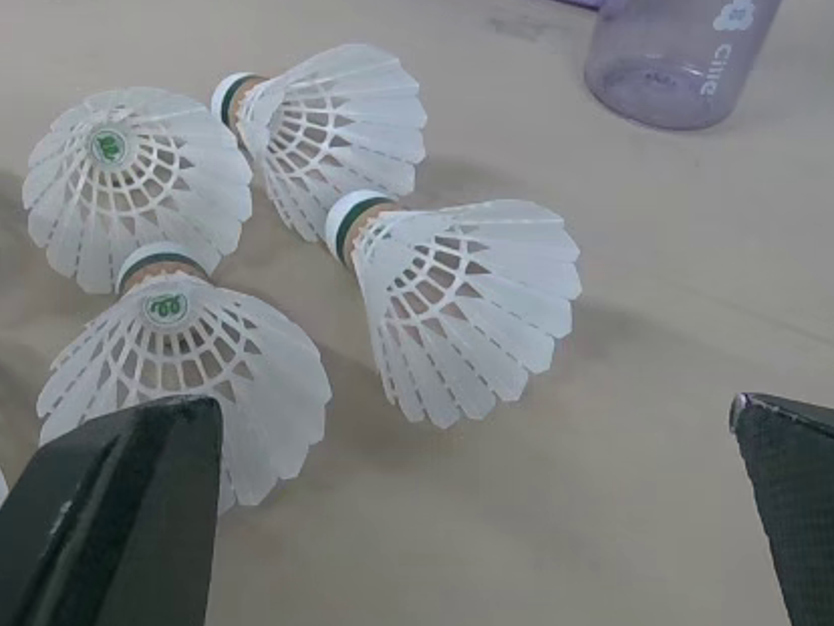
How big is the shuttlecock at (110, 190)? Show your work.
Physical span ≈ 6.6 cm
Edges: (28, 209), (245, 161)
Span in pixels = √((245 - 28)² + (209 - 161)²) = 222 px
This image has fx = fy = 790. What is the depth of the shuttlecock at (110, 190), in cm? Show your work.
Distance from the camera = focal length × physical span / span in pixels = 790 × 6.6 / 222 = 23.5 cm
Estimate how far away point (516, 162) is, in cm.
31.3
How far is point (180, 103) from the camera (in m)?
0.247
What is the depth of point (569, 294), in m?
0.213
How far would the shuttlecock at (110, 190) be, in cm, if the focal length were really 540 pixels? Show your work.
Distance from the camera = focal length × physical span / span in pixels = 540 × 6.6 / 222 = 16.1 cm
